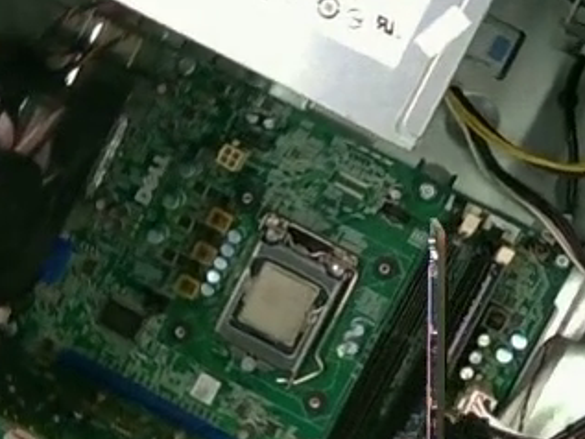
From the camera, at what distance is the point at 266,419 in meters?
0.372

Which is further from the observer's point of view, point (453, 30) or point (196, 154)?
point (196, 154)

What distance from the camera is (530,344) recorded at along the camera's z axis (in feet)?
1.136

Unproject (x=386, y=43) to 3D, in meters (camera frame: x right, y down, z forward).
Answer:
(0.027, -0.050, 0.206)

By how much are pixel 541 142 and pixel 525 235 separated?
0.046 m

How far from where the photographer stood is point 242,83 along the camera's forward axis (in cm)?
35.9

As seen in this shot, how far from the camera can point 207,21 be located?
0.704 ft

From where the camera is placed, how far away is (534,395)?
0.360 metres

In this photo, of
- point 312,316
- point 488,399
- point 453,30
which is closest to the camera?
point 453,30

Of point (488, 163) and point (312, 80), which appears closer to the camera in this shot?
point (312, 80)

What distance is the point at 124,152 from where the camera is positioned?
1.219 feet

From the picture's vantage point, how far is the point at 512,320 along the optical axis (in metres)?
0.345

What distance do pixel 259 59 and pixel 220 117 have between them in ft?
0.495

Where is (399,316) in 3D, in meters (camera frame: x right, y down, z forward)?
(0.052, 0.046, 0.349)

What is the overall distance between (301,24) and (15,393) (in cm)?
21.6

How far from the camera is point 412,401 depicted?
35.2 centimetres

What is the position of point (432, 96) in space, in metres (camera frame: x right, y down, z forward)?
(0.040, -0.035, 0.205)

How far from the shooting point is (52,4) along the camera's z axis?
27.5 centimetres

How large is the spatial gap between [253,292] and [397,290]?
0.228 ft

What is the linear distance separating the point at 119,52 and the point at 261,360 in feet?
0.521

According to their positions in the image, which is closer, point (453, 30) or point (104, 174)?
point (453, 30)

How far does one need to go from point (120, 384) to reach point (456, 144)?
0.202 metres

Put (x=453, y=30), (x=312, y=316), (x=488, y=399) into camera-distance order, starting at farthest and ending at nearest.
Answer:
1. (x=312, y=316)
2. (x=488, y=399)
3. (x=453, y=30)
